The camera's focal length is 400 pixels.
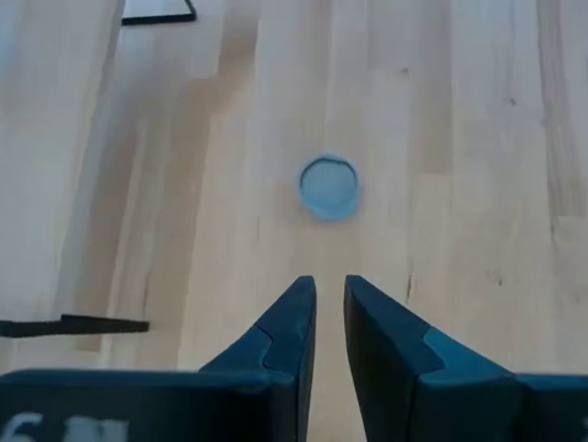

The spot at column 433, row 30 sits 47.5 cm from the camera.
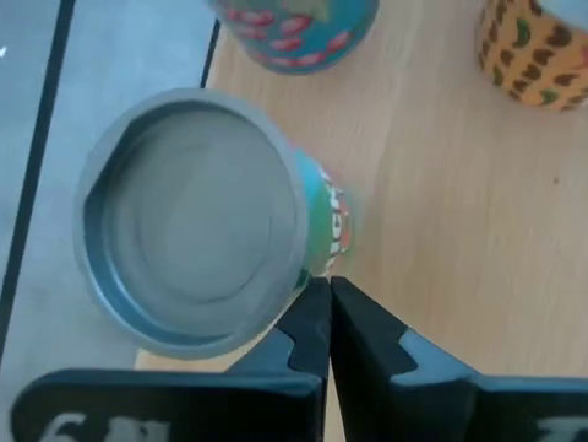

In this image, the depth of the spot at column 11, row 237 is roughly 154.8 cm.
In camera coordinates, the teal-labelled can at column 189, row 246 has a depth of 10.5 cm.
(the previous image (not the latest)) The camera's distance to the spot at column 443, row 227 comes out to 41.8 cm.
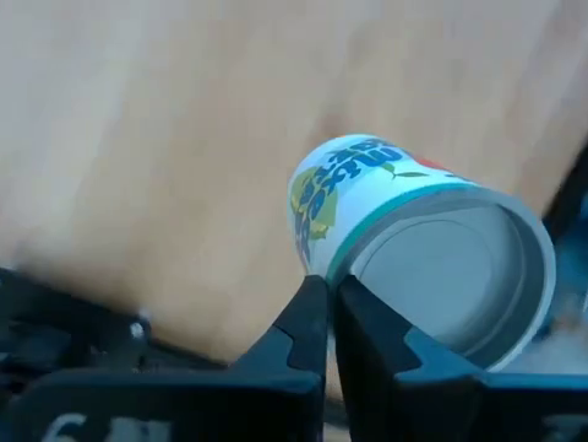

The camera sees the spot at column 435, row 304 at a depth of 12.3 cm.
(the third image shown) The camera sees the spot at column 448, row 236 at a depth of 11.7 cm.
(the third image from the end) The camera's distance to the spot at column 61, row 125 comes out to 34.1 cm.
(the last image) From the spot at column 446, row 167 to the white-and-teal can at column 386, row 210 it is 27.6 cm.
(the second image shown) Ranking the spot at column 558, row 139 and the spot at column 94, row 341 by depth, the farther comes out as the spot at column 94, row 341.
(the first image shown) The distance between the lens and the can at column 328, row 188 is 42.4 cm.
